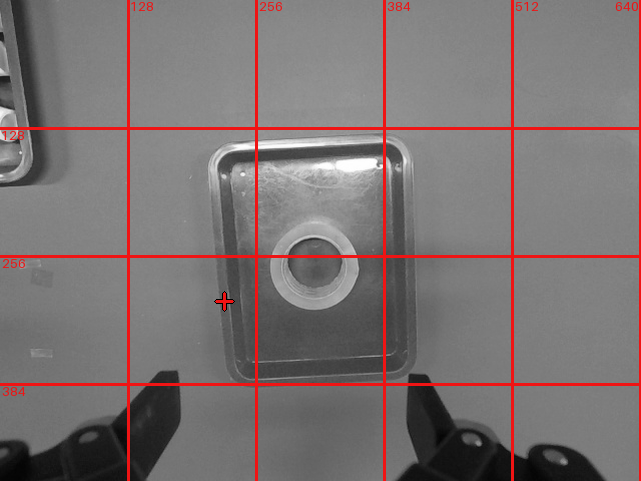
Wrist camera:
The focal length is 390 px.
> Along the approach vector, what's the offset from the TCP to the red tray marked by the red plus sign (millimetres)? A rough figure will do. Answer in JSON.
{"value_mm": 352}
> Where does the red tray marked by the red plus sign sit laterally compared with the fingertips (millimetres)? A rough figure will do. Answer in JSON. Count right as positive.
{"right_mm": -117}
